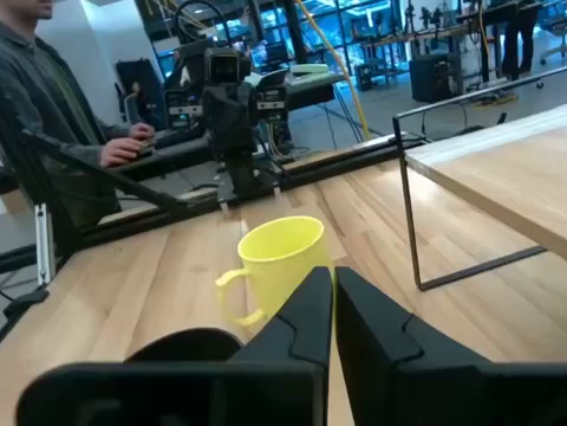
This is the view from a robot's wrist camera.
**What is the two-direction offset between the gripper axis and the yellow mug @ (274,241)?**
1.5 inches to the left, 4.2 inches down

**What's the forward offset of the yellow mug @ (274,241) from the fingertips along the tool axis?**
approx. 10.4 inches

